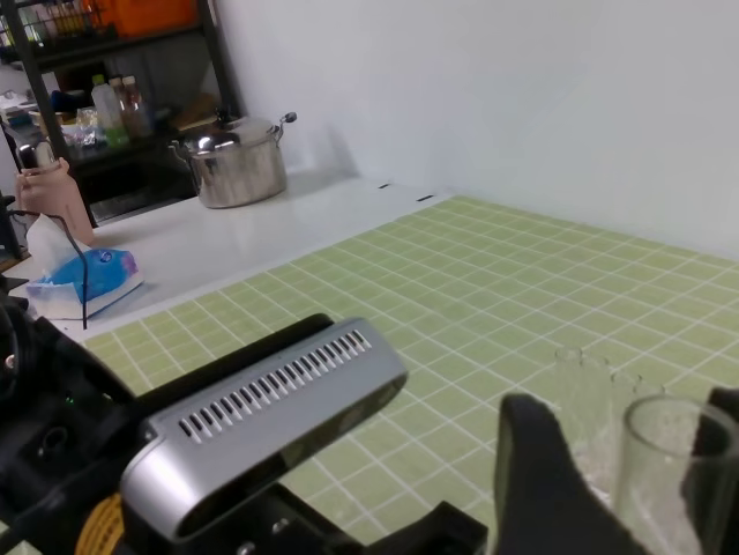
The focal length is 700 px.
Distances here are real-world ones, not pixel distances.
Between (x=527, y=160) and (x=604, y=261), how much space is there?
0.815 feet

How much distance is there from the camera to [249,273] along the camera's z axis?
3.508 feet

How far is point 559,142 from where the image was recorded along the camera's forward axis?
0.987 m

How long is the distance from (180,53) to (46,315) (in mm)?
1245

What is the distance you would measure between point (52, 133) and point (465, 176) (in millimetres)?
1216

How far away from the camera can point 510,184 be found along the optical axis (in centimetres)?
110.8

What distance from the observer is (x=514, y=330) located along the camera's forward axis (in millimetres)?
758

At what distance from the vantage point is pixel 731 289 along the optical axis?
753 millimetres

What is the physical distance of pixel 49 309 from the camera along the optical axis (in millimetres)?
1083

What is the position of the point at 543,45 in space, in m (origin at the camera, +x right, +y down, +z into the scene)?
(0.250, -0.337, 0.949)

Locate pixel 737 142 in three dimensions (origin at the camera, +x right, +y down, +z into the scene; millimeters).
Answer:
(411, -167, 764)

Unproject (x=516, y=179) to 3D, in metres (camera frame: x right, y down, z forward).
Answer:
(0.248, -0.182, 1.090)

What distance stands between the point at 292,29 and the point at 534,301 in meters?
0.983

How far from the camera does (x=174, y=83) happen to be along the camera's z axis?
220.0 centimetres

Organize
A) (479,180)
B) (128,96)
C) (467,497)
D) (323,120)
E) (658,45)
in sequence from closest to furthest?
(467,497)
(658,45)
(479,180)
(323,120)
(128,96)

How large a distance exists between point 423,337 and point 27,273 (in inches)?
34.27

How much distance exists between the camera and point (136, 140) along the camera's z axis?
2009 mm

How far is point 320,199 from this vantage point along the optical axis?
1.407 meters

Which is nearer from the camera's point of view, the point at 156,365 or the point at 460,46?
the point at 156,365

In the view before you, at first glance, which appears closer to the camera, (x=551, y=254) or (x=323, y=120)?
(x=551, y=254)

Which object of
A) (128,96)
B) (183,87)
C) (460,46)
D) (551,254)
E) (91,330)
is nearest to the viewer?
(551,254)

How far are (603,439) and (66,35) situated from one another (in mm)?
1974

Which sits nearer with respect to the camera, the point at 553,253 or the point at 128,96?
the point at 553,253
